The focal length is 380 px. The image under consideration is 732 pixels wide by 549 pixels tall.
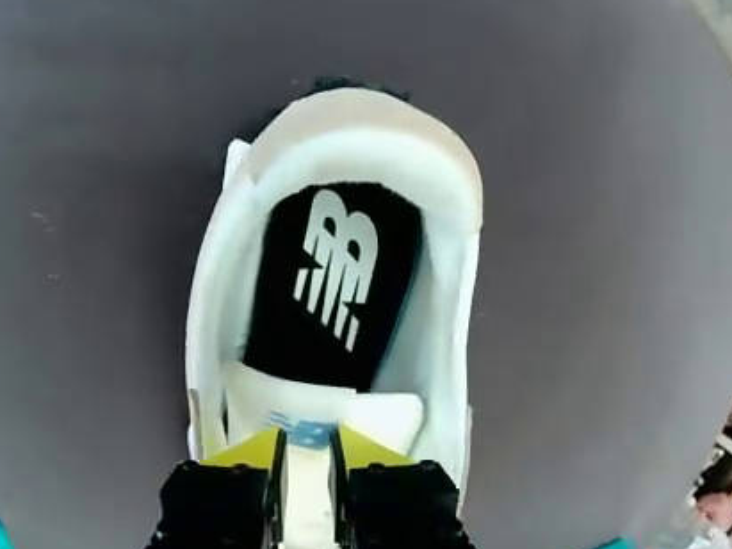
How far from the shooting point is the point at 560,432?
25.2 centimetres

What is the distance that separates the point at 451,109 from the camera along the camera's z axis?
18.5 centimetres

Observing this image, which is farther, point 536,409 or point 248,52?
point 536,409

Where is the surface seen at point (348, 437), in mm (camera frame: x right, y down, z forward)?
(-4, 46, 101)

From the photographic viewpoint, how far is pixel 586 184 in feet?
0.700

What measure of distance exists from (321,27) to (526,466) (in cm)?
32.5

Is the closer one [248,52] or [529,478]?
[248,52]

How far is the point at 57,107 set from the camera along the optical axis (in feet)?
0.447

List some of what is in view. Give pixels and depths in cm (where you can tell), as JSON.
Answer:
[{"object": "insole", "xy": [333, 282], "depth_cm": 14.4}, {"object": "tongue", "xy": [310, 512]}]

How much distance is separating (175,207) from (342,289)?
0.307 ft

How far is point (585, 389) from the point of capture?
24.9 centimetres

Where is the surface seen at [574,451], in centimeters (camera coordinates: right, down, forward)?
(18.6, 14.8, 26.4)

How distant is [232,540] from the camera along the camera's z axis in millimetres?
58

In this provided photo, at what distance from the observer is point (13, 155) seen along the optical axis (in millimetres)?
133

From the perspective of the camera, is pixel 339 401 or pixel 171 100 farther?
pixel 171 100

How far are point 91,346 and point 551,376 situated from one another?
29.3 cm

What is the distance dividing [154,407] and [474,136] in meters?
0.235

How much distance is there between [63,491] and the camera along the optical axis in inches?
6.93
